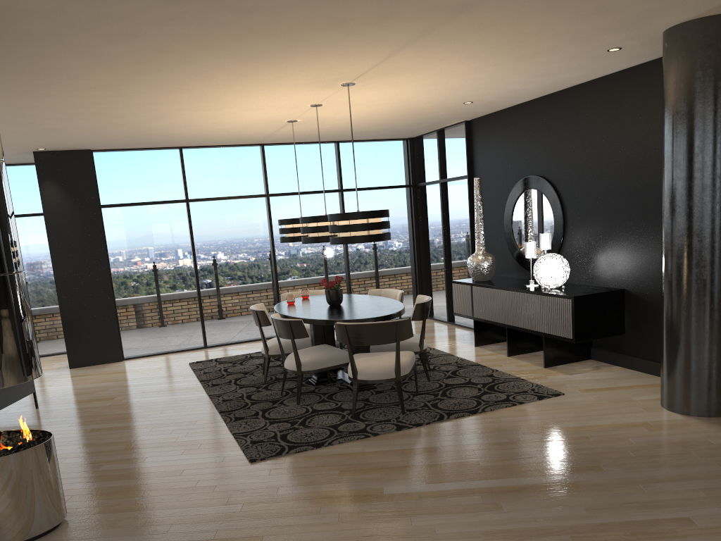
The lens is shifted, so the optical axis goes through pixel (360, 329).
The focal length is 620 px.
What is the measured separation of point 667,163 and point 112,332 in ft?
22.1

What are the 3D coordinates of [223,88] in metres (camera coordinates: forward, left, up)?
(5.01, 1.10, 1.95)

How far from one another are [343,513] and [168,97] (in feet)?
12.2

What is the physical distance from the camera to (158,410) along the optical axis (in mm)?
5852

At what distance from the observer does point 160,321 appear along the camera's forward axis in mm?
8486

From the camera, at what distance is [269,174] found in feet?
28.6

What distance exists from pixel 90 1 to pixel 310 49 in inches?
59.5

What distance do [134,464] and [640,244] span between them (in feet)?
15.3

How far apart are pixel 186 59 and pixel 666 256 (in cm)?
363

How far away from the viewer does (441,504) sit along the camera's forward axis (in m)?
3.52

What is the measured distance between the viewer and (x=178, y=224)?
839 centimetres

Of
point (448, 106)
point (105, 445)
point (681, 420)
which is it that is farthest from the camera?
point (448, 106)

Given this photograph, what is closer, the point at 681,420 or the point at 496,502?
the point at 496,502

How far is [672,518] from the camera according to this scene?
125 inches

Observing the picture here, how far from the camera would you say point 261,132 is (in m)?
7.52

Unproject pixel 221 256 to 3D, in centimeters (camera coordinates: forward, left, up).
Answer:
(865, 194, 102)

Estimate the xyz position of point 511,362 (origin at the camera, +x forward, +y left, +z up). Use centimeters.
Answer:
(656, -159, -34)

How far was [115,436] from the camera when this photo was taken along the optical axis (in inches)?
204

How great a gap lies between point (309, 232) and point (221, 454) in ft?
7.99

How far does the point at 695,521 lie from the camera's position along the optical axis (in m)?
3.12

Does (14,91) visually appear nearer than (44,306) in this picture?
Yes

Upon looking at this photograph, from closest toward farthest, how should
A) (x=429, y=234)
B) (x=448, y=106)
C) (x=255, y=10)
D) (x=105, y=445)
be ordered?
(x=255, y=10) → (x=105, y=445) → (x=448, y=106) → (x=429, y=234)

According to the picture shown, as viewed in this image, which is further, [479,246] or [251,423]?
[479,246]
